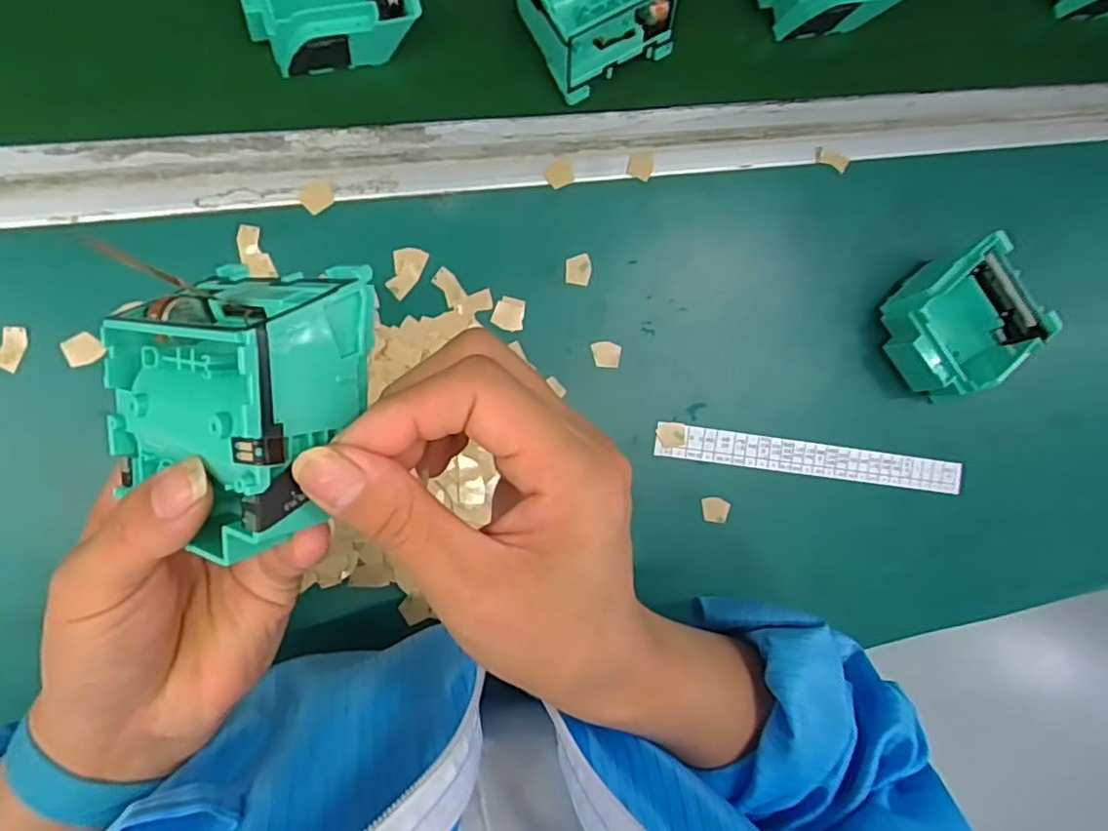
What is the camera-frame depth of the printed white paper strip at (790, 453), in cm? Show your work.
Opposite edges: (654, 438), (961, 481)
Physical span across the view ≈ 18.9 cm
Span in the image = √((961 - 654)² + (481 - 438)²) = 310 px
Focal length ≈ 660 px
Depth = focal length × physical span / span in the image = 660 × 18.9 / 310 = 40.2 cm
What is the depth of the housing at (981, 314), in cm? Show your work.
Opposite edges: (893, 367), (1023, 286)
Physical span across the view ≈ 9.1 cm
Span in the image = √((1023 - 893)² + (367 - 286)²) = 153 px
Depth = focal length × physical span / span in the image = 660 × 9.1 / 153 = 39.3 cm
